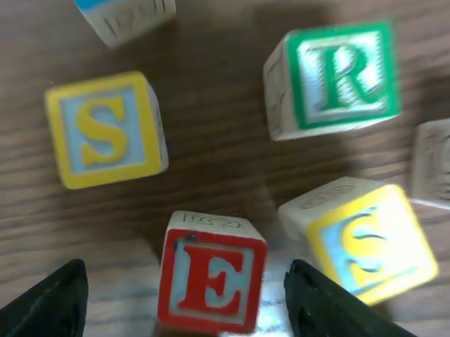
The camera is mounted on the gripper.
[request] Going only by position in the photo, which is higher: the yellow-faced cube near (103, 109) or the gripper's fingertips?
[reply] the yellow-faced cube near (103, 109)
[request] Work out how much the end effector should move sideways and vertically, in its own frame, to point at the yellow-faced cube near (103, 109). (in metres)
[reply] left by 0.023 metres / up by 0.049 metres
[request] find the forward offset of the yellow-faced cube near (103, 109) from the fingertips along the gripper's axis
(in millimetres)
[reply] 17 millimetres
